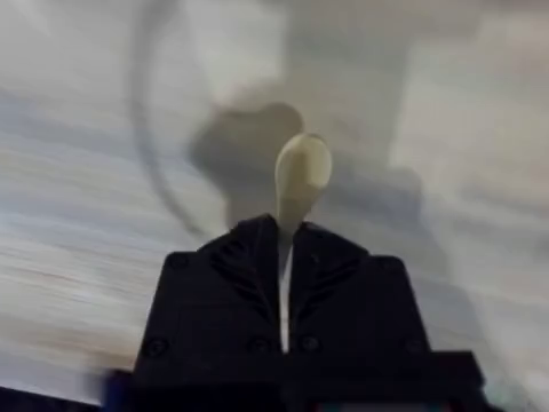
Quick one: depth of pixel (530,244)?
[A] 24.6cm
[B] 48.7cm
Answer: A
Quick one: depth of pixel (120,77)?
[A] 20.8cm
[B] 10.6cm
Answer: A
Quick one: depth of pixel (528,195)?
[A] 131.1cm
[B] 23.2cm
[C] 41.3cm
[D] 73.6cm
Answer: B
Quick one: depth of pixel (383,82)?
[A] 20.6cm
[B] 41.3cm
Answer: A
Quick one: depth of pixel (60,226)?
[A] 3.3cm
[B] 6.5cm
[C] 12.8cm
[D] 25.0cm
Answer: D
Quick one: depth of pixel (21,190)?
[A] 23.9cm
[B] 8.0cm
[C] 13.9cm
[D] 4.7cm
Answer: A
